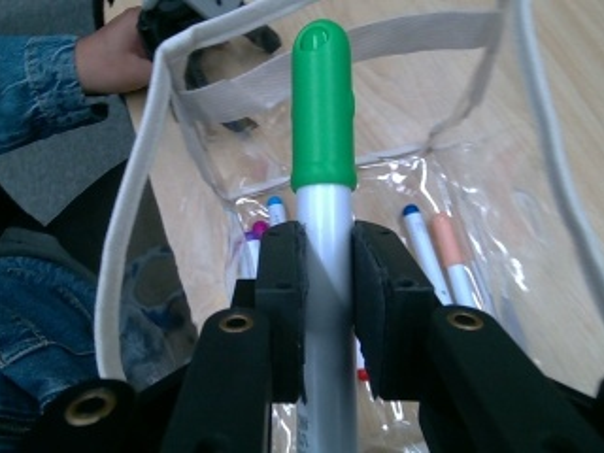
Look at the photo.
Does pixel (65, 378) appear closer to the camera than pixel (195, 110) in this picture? no
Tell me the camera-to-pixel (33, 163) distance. approximately 110.0 cm
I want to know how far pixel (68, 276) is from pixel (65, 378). approximately 16.6 cm
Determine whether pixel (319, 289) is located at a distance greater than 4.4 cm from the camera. yes
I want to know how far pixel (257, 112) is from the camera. approximately 23.4 cm
